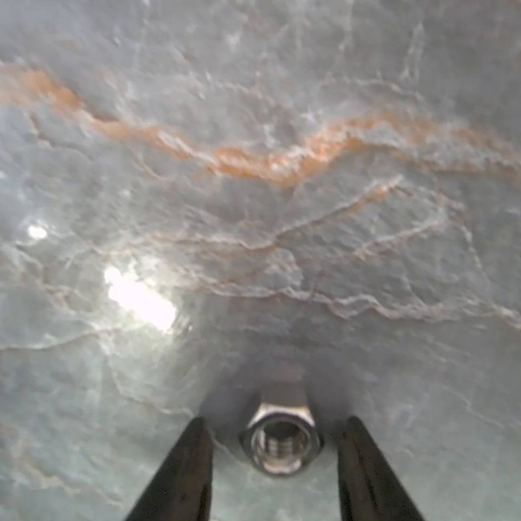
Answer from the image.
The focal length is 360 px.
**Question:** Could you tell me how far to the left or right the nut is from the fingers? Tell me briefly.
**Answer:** For the nut: 2 mm to the right.

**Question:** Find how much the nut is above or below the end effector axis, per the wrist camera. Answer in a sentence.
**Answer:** Shift 2 mm up to line up.

